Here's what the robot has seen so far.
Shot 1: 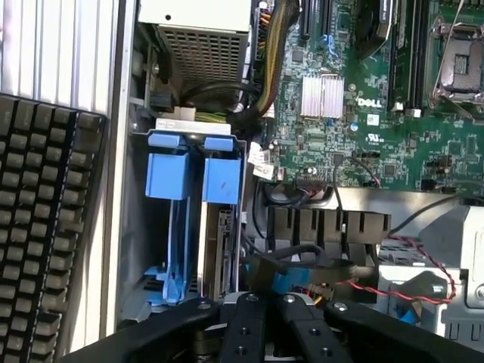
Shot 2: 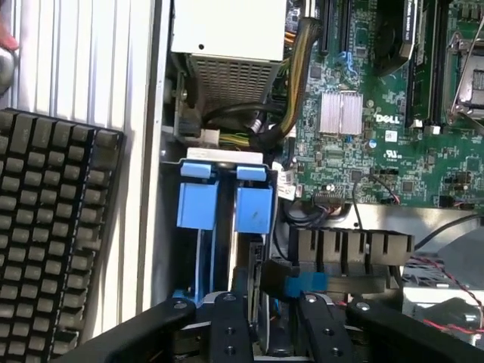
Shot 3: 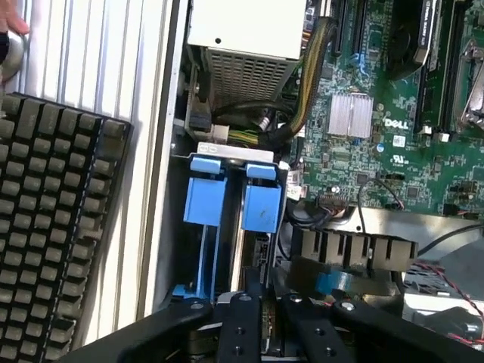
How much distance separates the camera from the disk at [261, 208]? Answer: about 17.5 cm
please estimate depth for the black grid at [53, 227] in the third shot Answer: about 29.6 cm
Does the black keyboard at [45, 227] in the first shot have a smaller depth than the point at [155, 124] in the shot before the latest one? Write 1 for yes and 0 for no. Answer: 0
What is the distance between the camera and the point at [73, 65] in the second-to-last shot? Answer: about 32.6 cm
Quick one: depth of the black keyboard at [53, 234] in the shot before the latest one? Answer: about 29.4 cm
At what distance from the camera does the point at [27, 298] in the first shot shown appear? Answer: about 29.6 cm
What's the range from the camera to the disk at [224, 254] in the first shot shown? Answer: about 18.6 cm
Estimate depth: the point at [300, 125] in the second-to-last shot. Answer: about 31.6 cm
